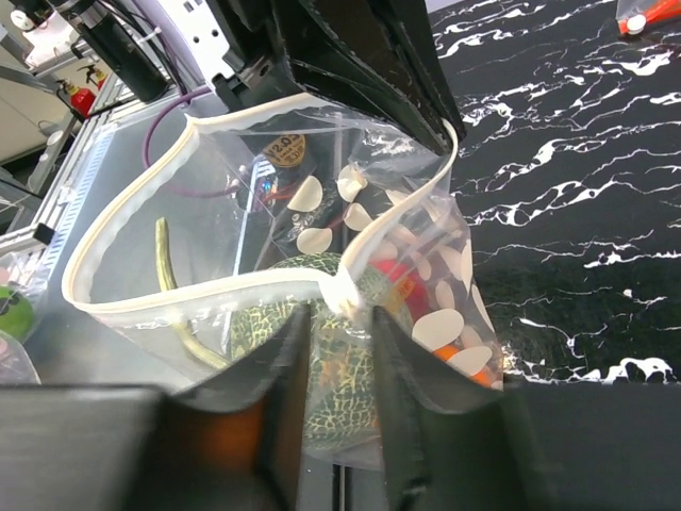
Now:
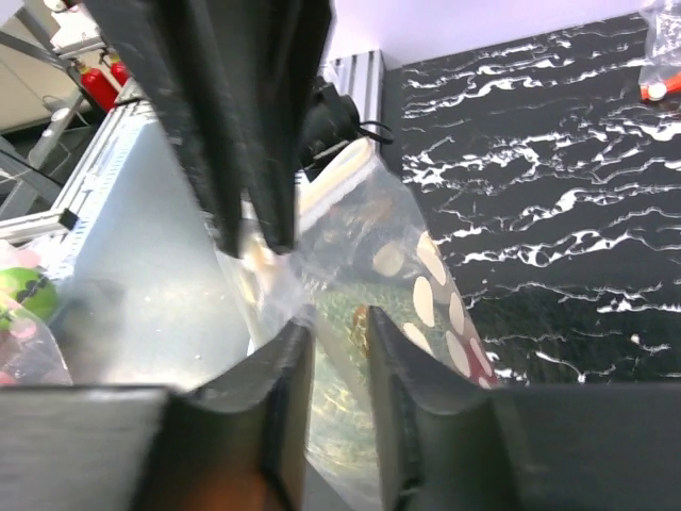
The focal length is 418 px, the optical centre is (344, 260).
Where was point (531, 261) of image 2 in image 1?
[510, 221]
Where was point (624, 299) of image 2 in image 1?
[613, 251]
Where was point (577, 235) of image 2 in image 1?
[558, 188]
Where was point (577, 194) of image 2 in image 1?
[555, 144]
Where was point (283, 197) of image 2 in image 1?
moved
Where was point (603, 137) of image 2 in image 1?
[581, 81]
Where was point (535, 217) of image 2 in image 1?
[512, 174]
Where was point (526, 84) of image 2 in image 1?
[495, 37]
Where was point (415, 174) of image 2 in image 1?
[384, 145]
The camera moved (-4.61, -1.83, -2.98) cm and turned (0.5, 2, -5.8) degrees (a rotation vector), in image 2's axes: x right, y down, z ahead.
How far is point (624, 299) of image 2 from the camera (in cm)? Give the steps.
Same point in image 1: (613, 251)
Lens distortion: small
Corrected for the turn = (613, 251) rotated by (-0.5, -2, 5.8) degrees = (592, 281)
Parallax in x = 592 - 624 = -32 px
Pixels from centre = 592 - 344 = 248 px
Depth = (focal length * move right - pixels from centre * move ahead) / parallax = (418 * (-4.61) - 248 * (-2.98)) / (-32) = (-1926.98 - (-739.04)) / (-32) = -1187.94 / (-32) = 37.1 cm
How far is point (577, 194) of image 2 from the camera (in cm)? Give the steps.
Same point in image 1: (555, 144)
Lens distortion: small
Corrected for the turn = (555, 144) rotated by (-0.5, -2, 5.8) degrees = (547, 171)
Parallax in x = 547 - 577 = -30 px
Pixels from centre = 547 - 344 = 203 px
Depth = (focal length * move right - pixels from centre * move ahead) / parallax = (418 * (-4.61) - 203 * (-2.98)) / (-30) = (-1926.98 - (-604.94)) / (-30) = -1322.04 / (-30) = 44.1 cm
